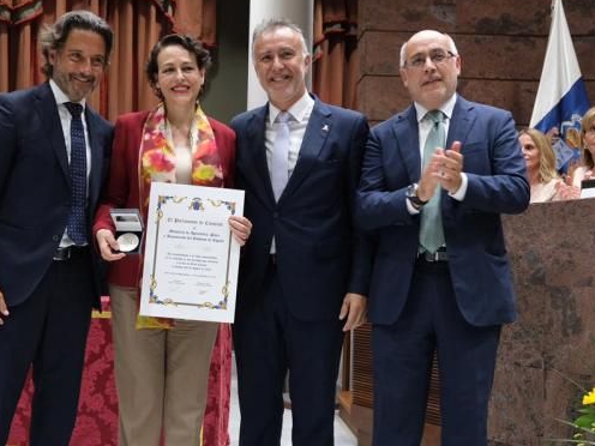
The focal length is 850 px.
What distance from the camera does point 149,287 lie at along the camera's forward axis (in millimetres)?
2331

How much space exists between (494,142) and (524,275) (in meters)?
0.75

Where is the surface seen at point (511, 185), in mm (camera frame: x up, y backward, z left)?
(95, -2234, -544)

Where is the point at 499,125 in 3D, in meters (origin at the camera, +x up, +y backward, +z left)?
(0.26, -2.37, -0.54)

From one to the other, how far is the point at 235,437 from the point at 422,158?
2446 millimetres

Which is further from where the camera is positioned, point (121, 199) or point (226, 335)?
point (226, 335)

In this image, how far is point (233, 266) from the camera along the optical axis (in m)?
2.39

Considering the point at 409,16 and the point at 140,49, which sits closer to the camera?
the point at 409,16

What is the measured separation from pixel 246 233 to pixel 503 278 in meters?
0.70

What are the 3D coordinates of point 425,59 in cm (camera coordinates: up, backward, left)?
(44, -235, -34)

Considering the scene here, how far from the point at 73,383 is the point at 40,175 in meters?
0.60

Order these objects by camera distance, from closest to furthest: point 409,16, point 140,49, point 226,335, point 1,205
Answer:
point 1,205, point 226,335, point 409,16, point 140,49

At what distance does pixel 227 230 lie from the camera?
7.84ft

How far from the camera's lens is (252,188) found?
2.52 m

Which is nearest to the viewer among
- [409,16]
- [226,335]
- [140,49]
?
[226,335]

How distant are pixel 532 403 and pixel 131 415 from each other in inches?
52.4

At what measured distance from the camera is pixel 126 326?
2.42m

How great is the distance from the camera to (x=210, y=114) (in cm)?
702

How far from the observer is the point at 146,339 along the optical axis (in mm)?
2424

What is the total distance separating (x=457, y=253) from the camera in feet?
7.42

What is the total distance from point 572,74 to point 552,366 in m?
2.75

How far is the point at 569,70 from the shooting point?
511 centimetres

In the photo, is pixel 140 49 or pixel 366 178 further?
pixel 140 49
